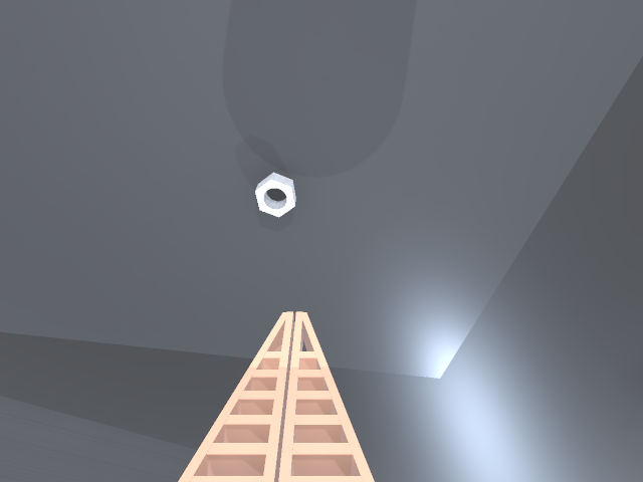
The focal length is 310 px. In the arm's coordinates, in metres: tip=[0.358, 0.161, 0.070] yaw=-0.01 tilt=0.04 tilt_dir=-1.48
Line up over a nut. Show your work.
Nut: at (273, 204)
Spot straight below the gripper: (303, 229)
Error right in the picture ≈ -0.015 m
Error up in the picture ≈ 0.019 m
Picture right, in the arm's axes = (cos(yaw), sin(yaw)) = (cos(-0.01), sin(-0.01)) = (1.000, -0.010)
Picture up, in the arm's axes = (-sin(yaw), cos(yaw)) = (0.010, 1.000)
Move = error right · picture right + error up · picture up = -0.015 · (1.000, -0.010) + 0.019 · (0.010, 1.000) = (-0.015, 0.019) m
Goal = tip + move = (0.358, 0.161) + (-0.015, 0.019) = (0.343, 0.180) m
Length of the move = √((-0.015)² + 0.019²) = 0.024 m
Already lined up (within 0.02 m)? 0.024 ≥ 0.02, so no
